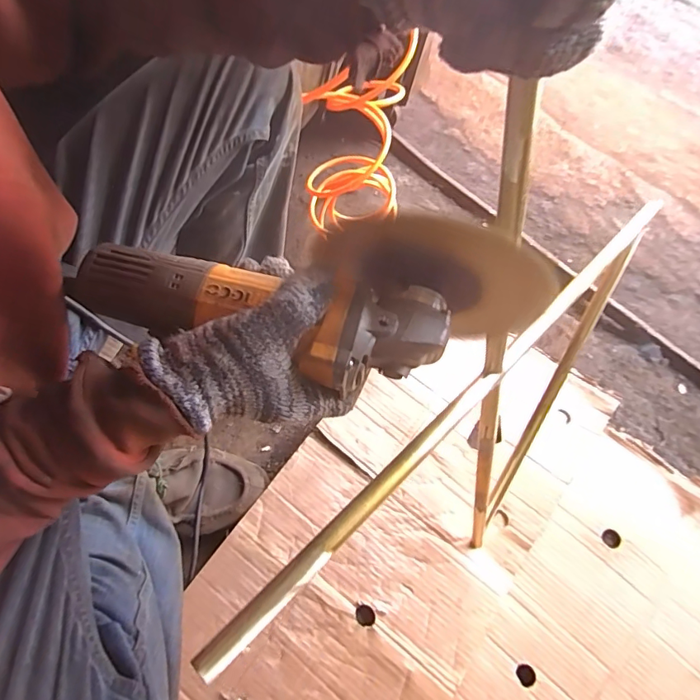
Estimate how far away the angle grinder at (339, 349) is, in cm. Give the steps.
Edge pixels: (99, 315), (554, 269)
Real size ≈ 30.9 cm
Size in pixels = sqrt((554 - 99)^2 + (315 - 269)^2) = 457 px
Focal length ≈ 470 px
Distance = focal length * real size / size in pixels = 470 * 30.9 / 457 = 31.8 cm
